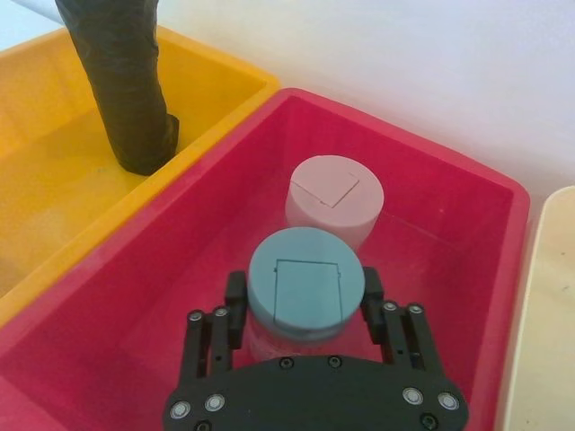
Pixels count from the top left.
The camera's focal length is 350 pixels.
### Tell me how far into the scene the blue-lidded jar at (305, 283) sits, measured from the camera. In metres, please. Tell me briefly.
About 0.151 m.

### Compute the depth of the surface at (114, 190) in camera coordinates. In metres, please. Tell me briefly.
Roughly 0.265 m.

### What's the distance from my viewpoint to the surface at (127, 99), in metres? Tell me briefly.
Estimated at 0.220 m.

### Guess how far the surface at (225, 135) is from the lens. In metres, please. Tell me briefly.
Roughly 0.214 m.

### In this image, which is closer: the surface at (77, 226) or the surface at (275, 52)? Answer in a sentence.
I'd say the surface at (77, 226).

### the surface at (306, 379) or the surface at (547, 163) nearer to camera
Tell me briefly.
Looks like the surface at (306, 379).

### Estimate the distance that separates the blue-lidded jar at (305, 283) and the surface at (275, 52). In metres, please. Tell me briefly.
~0.213 m

